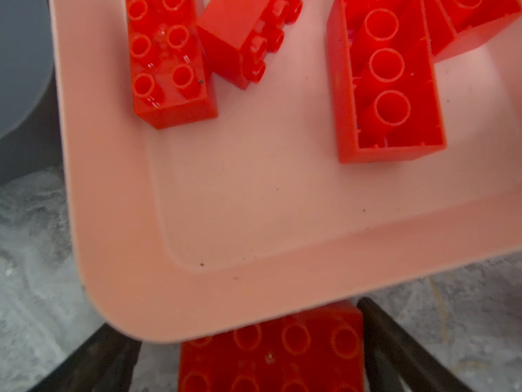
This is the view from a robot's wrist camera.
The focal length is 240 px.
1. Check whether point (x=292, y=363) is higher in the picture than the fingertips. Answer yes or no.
no
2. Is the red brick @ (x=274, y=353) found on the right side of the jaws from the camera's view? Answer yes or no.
yes
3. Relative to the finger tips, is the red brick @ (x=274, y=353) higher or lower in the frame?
lower
